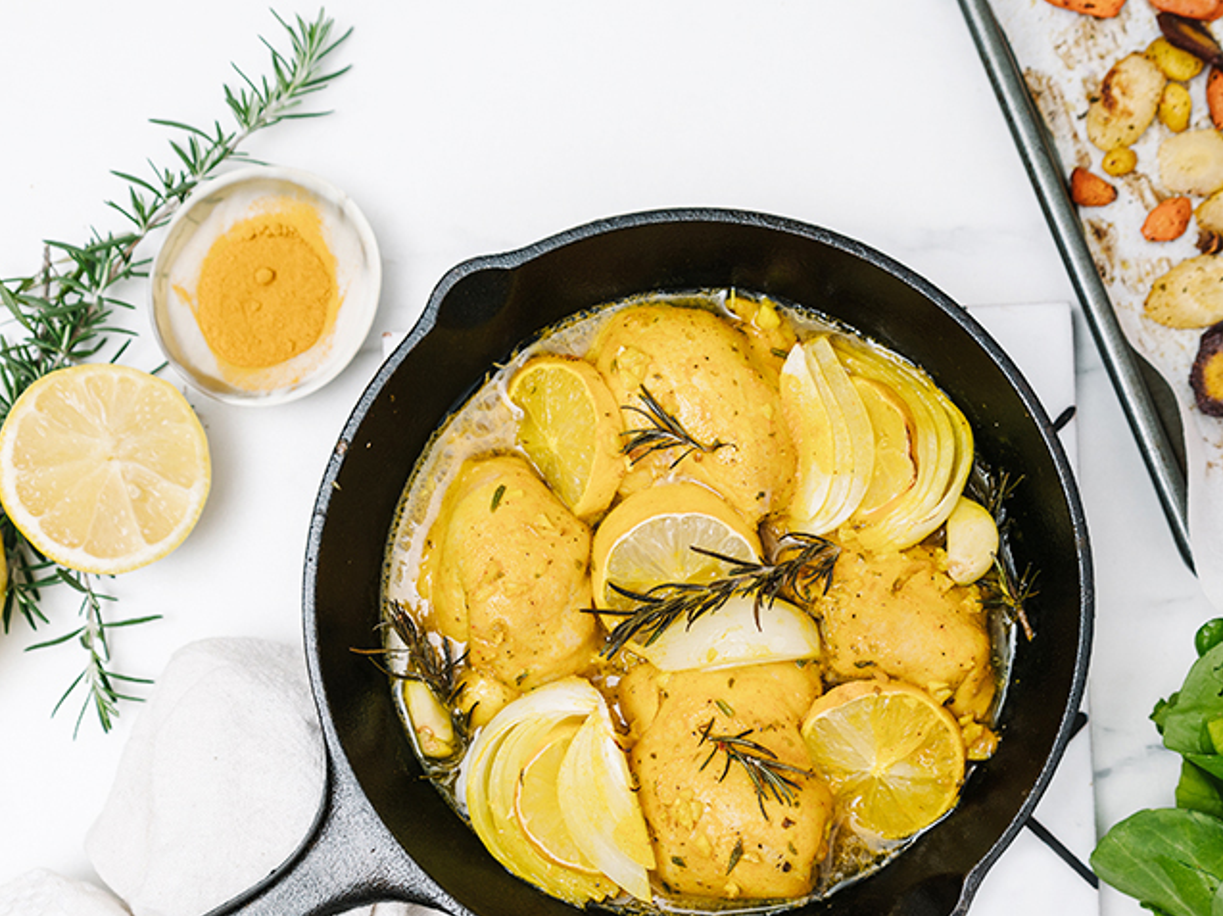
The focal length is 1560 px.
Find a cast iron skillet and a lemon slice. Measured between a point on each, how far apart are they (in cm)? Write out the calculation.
Cast iron skillet: at (373, 740), depth ~ 48.6 cm
Lemon slice: at (102, 467), depth ~ 51.2 cm
Difference across the image ~ 12.9 cm
Depth difference = 51.2 - 48.6 = 2.6 cm
Straight-line distance = sqrt(difference across the image**2 + depth difference**2) = sqrt(12.9**2 + 2.6**2) = 13.2 cm
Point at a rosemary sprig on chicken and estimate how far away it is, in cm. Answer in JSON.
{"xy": [713, 594], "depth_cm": 46.7}
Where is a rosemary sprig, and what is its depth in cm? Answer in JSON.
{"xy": [87, 325], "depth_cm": 53.9}
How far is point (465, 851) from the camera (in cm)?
49.3
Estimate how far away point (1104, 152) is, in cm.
53.5
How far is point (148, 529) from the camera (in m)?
0.51
